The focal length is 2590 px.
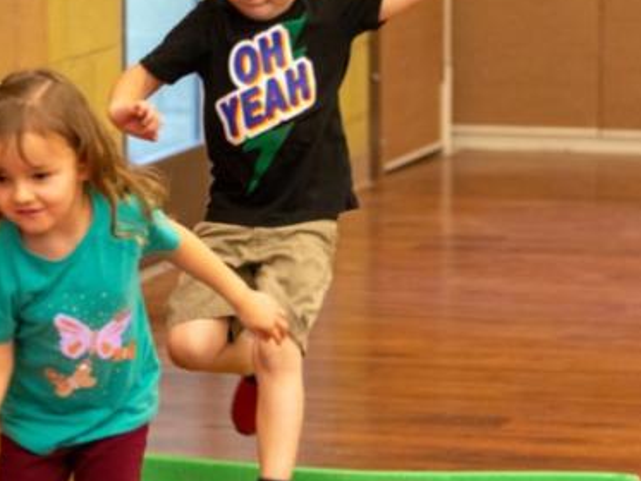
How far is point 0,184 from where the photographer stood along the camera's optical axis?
312cm

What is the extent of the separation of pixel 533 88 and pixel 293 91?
5265mm

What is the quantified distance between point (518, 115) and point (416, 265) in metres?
2.24

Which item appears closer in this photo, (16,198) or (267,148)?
(16,198)

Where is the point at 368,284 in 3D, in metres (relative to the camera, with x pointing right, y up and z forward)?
(0.12, -0.11, 6.67)

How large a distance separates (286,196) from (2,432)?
73cm

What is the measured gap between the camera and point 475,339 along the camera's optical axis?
6.01 meters

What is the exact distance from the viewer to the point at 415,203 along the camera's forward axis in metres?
7.97

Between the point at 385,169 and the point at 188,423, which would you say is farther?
the point at 385,169

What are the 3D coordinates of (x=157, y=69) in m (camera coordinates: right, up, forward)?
(-0.24, 0.26, 3.87)

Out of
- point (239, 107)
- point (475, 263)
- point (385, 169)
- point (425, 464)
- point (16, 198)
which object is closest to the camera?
point (16, 198)

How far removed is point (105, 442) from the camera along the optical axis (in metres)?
3.29

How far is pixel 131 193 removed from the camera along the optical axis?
10.7ft

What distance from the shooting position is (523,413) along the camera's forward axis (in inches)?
208

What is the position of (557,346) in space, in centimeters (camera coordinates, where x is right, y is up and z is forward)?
(54, -24, 593)

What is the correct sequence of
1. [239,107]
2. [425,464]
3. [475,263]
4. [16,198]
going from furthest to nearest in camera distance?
[475,263] → [425,464] → [239,107] → [16,198]

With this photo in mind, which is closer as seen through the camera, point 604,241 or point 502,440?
point 502,440

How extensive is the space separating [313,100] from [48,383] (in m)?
0.79

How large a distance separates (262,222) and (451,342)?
6.97 feet

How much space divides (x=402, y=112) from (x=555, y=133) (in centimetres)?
70

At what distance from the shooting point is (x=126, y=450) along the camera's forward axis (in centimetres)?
331

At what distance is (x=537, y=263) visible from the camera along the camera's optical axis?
697 centimetres

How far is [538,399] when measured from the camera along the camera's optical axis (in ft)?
17.8
